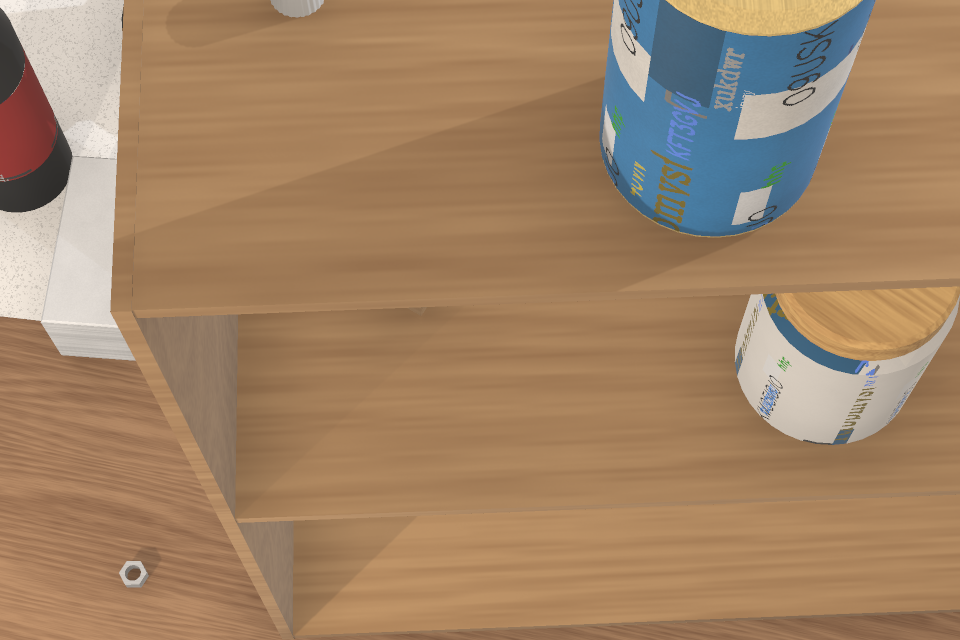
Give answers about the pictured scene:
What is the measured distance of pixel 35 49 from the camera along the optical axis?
1.078 meters

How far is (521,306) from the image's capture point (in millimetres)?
764

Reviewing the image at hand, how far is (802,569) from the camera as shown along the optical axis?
0.946 m

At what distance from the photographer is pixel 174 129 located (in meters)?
0.547

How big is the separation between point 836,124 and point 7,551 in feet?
1.907

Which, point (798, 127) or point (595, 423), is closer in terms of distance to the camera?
point (798, 127)

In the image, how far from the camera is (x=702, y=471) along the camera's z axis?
2.414ft

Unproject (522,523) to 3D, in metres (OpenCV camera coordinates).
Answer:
(0.023, 0.109, 0.957)

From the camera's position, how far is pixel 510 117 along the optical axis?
1.797ft

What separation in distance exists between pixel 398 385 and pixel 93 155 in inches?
14.85

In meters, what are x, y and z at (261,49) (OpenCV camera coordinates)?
(-0.068, -0.084, 0.558)

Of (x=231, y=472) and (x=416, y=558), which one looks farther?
(x=416, y=558)

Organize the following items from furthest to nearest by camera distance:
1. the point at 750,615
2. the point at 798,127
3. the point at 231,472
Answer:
the point at 750,615, the point at 231,472, the point at 798,127

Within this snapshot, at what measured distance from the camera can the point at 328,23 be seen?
56.1 cm

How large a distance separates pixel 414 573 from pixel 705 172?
19.65 inches

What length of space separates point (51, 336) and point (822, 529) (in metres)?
0.430

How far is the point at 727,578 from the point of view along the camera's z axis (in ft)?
3.099
